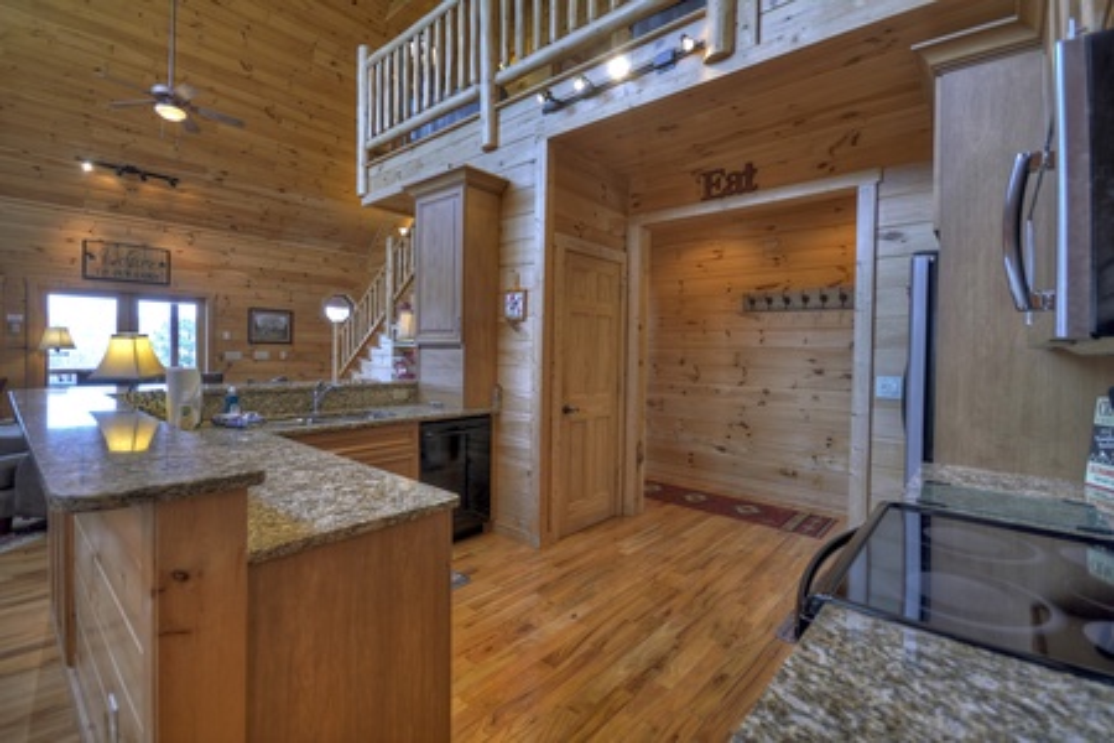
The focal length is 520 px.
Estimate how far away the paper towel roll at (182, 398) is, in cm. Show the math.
Opposite edges: (184, 368), (184, 429)
Actual size ≈ 27.7 cm
Size in the image = 429 − 368 = 61 px
Depth = focal length × actual size ÷ size in the image = 520 × 27.7 ÷ 61 = 236.1 cm
